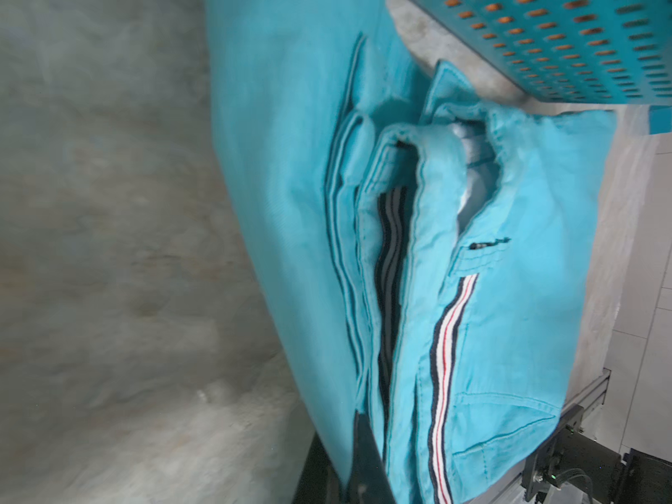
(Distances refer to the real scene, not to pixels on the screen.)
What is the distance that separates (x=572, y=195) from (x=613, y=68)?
83mm

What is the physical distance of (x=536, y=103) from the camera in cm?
19.4

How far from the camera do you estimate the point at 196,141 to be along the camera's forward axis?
0.10 meters

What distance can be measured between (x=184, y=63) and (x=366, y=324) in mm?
99

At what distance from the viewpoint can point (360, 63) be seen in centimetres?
9.0

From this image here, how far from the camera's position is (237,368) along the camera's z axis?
116 mm

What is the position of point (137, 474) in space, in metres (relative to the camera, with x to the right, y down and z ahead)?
(-0.069, 0.073, 0.102)

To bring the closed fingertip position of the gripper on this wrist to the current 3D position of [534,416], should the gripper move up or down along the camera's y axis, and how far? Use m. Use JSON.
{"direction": "down", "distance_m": 0.064}

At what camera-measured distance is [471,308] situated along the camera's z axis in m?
0.15

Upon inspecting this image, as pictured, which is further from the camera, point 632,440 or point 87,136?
point 632,440

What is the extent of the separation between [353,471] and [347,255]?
57mm

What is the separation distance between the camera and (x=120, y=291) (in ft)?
0.30

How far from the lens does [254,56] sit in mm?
72

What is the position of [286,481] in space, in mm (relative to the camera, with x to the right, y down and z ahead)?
(-24, 105, 138)

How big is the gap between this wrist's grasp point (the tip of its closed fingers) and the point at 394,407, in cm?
3.7

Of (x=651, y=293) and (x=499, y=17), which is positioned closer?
(x=499, y=17)

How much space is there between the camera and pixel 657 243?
498 mm

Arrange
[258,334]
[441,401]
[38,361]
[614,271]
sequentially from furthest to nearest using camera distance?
[614,271] > [441,401] > [258,334] > [38,361]

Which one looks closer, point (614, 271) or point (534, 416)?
point (534, 416)

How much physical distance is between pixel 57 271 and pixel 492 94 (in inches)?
8.52

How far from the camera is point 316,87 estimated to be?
8.1cm

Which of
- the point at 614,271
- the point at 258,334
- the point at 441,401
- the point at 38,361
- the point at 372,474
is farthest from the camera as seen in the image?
the point at 614,271

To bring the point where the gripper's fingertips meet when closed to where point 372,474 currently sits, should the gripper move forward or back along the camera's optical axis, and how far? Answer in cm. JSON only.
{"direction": "back", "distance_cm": 3.1}

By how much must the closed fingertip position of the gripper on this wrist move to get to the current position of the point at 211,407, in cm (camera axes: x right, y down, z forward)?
(-5.5, 0.5, 1.9)

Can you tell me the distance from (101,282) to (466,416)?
0.19m

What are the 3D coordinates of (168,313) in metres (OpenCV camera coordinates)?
(-0.057, 0.020, 0.100)

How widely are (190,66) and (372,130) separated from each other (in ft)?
0.20
